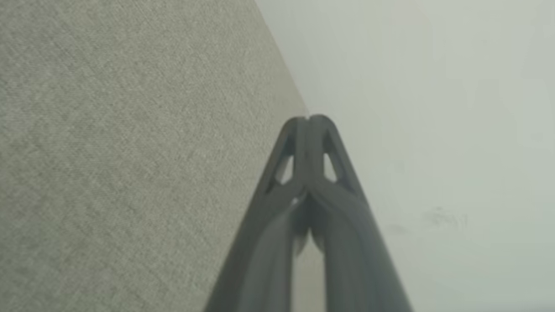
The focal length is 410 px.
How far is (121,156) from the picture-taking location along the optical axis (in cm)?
20.3

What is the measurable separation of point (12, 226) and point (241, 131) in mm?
164

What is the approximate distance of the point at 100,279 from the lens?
0.621ft

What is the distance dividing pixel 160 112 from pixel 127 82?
0.03m

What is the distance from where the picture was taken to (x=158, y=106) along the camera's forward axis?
0.23m

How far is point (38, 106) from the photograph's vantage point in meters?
0.17

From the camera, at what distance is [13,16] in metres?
0.16

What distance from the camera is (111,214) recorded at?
19.6 centimetres

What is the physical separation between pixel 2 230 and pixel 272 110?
0.23m

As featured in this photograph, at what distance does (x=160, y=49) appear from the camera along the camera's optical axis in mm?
237

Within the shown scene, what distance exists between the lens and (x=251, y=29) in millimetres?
364

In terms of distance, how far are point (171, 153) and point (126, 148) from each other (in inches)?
1.22

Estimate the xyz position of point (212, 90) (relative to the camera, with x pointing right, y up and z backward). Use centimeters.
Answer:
(-4.3, 4.5, -28.1)

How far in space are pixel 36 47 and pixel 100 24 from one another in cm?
3.7

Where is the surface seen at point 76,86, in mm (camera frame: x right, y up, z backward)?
(-86, 30, -186)

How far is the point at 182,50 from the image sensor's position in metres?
0.26

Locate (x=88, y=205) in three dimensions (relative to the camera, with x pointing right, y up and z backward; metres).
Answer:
(-0.079, -0.020, -0.187)
